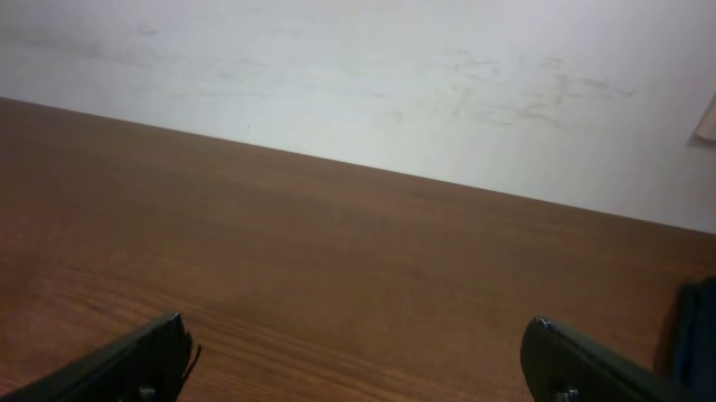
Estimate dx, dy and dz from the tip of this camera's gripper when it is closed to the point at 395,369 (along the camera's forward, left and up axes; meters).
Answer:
(0.195, -0.033, -0.101)

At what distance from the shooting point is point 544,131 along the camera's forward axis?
1.816ft

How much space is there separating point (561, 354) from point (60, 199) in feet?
1.834

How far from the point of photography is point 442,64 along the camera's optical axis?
0.546 m

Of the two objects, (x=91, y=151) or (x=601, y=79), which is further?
(x=91, y=151)

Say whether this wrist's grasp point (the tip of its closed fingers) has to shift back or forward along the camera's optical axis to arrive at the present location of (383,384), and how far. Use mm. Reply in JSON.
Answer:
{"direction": "forward", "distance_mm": 182}

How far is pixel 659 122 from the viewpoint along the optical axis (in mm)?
513

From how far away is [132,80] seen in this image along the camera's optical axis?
675 millimetres

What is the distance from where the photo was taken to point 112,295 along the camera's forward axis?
32.5 centimetres

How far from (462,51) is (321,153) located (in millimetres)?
284

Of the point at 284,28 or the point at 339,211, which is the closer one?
the point at 339,211

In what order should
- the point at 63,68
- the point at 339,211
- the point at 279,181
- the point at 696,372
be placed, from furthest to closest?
the point at 63,68 → the point at 279,181 → the point at 339,211 → the point at 696,372

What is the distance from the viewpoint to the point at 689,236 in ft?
1.792

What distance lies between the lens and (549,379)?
8.3cm

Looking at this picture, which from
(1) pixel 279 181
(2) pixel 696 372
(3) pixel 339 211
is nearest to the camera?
(2) pixel 696 372

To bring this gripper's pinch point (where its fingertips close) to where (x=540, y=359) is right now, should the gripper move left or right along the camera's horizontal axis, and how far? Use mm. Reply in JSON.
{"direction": "right", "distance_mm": 45}

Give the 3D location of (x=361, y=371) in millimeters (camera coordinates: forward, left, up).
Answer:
(285, -6, -136)

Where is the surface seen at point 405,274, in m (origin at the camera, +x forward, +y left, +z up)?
(0.397, -0.055, -0.081)

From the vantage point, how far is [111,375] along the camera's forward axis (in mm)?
66

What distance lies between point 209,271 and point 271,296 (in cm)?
7.3

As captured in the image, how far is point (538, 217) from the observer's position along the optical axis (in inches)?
21.56

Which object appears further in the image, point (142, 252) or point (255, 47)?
point (255, 47)

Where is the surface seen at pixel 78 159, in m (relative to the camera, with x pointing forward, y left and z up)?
(0.552, 0.424, 0.062)

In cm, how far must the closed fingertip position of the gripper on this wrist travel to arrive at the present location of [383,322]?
25.1

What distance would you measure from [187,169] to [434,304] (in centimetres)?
42.2

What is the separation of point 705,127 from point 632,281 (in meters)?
0.262

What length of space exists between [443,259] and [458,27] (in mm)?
336
